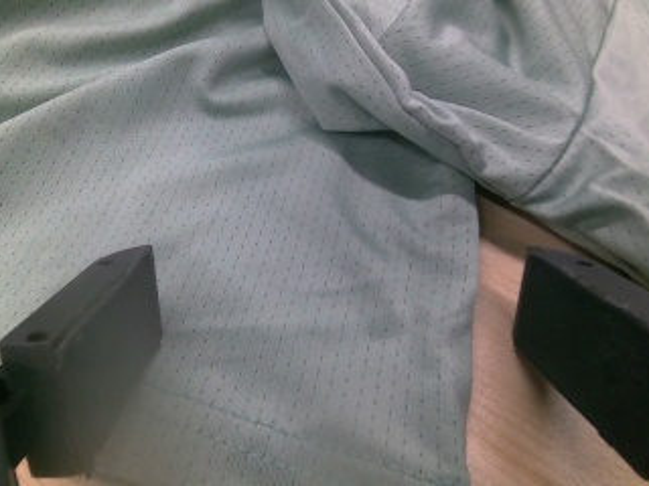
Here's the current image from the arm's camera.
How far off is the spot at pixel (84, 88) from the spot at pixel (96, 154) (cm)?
approximately 2.2 cm
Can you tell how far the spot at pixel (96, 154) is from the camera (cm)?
approximately 12.7 cm
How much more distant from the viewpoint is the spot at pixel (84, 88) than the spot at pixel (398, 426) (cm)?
approximately 2.7 cm
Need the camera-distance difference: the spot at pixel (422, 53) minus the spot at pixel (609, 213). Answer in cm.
approximately 2.8 cm
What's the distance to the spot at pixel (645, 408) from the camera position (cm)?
approximately 6.7 cm
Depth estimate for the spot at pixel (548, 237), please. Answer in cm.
approximately 12.3 cm
